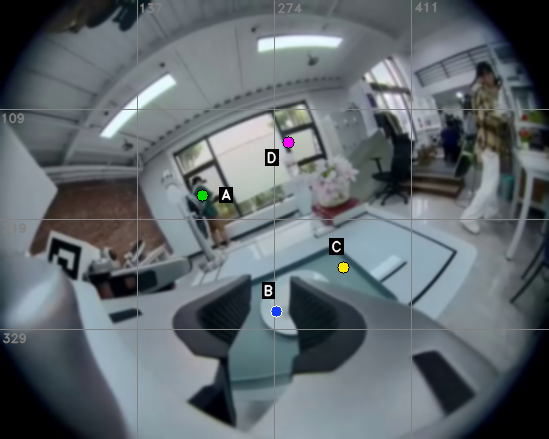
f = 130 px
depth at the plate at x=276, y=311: 0.24 metres.
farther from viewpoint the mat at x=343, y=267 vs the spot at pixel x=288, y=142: The spot at pixel x=288, y=142.
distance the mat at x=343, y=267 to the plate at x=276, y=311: 0.19 metres.
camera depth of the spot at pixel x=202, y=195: 2.16 metres.
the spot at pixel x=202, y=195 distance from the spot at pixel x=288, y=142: 2.30 metres.
